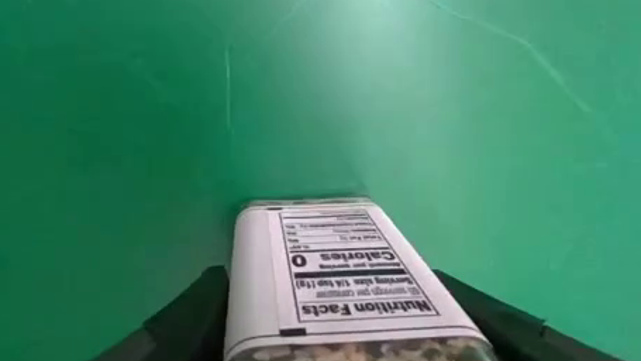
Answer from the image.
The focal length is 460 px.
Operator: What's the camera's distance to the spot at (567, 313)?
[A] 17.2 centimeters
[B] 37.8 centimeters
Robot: A
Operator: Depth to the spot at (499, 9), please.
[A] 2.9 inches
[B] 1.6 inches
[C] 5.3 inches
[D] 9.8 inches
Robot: C
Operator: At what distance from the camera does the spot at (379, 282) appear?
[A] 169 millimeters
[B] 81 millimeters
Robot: B
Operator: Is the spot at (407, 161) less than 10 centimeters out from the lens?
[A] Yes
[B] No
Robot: B
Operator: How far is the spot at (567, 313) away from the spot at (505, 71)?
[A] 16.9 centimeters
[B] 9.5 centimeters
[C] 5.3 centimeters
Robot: B
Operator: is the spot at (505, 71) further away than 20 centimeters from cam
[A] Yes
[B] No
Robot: B
